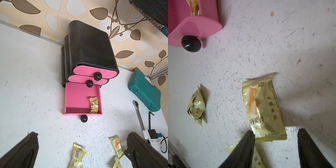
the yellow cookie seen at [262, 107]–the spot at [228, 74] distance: 3.8 inches
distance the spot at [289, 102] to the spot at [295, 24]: 3.3 inches
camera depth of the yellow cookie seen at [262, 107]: 4.4 inches
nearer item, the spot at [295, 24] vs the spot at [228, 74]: The spot at [295, 24]
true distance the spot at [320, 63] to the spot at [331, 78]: 0.7 inches
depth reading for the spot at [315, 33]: 3.2 inches
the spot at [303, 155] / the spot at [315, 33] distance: 4.1 inches
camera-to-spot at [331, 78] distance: 2.9 inches
